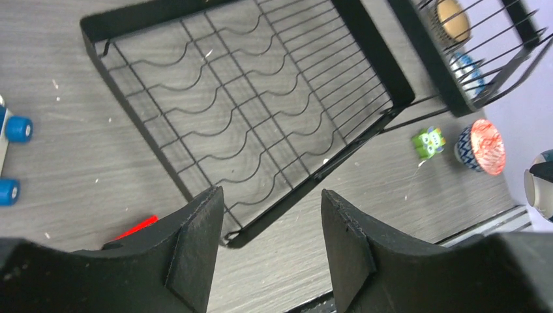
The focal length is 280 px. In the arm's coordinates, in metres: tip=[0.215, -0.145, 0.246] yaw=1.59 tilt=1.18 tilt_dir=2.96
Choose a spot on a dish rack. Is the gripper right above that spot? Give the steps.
Dish rack: at (258, 85)
Going straight down, the gripper lands at: (192, 216)
Gap right in the image ≈ 0.083 m
Gap up in the image ≈ 0.198 m
Image right, in the arm's axes = (cos(yaw), sin(yaw)) = (cos(1.59), sin(1.59)) = (-0.019, 1.000)
Image up, in the arm's axes = (-sin(yaw), cos(yaw)) = (-1.000, -0.019)
Move = gap right × image right + gap up × image up = 0.083 × (-0.019, 1.000) + 0.198 × (-1.000, -0.019) = (-0.200, 0.079) m
Target = tip + move = (0.215, -0.145) + (-0.200, 0.079) = (0.015, -0.066) m
Distance to move = √((-0.200)² + 0.079²) = 0.215 m
Lined up (within 0.02 m)? 0.215 ≥ 0.02, so no
